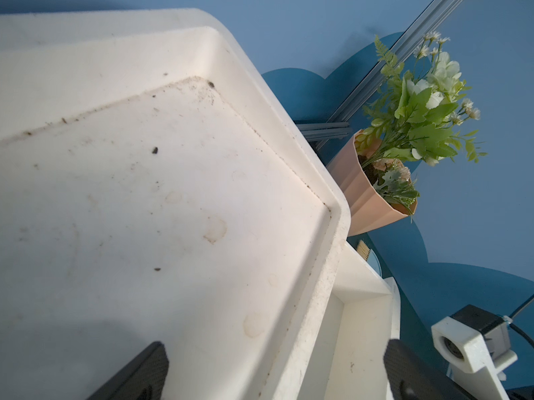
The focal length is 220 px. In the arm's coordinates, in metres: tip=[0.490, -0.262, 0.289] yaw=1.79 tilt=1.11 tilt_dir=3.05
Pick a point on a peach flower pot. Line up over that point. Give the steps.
Peach flower pot: at (375, 214)
Where the gripper would land: (241, 348)
Error right in the picture ≈ 0.298 m
Error up in the picture ≈ 0.224 m
Picture right, in the arm's axes = (cos(yaw), sin(yaw)) = (cos(1.79), sin(1.79)) = (-0.217, 0.976)
Picture up, in the arm's axes = (-sin(yaw), cos(yaw)) = (-0.976, -0.217)
Move = error right × picture right + error up × picture up = 0.298 × (-0.217, 0.976) + 0.224 × (-0.976, -0.217) = (-0.283, 0.242) m
Goal = tip + move = (0.490, -0.262) + (-0.283, 0.242) = (0.207, -0.020) m
Length of the move = √((-0.283)² + 0.242²) = 0.372 m
Lined up before the move (within 0.02 m)? 0.372 ≥ 0.02, so no
